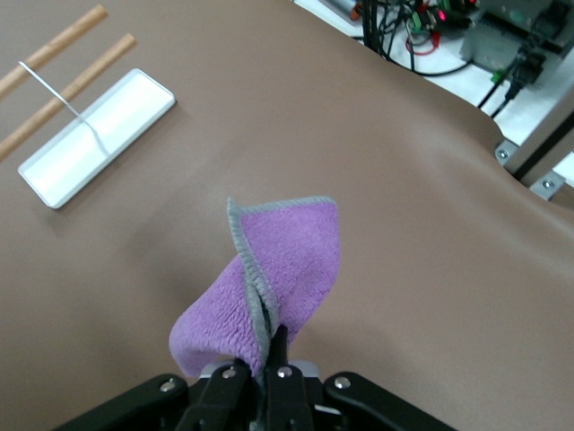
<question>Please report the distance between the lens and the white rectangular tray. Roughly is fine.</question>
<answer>About 52 cm</answer>
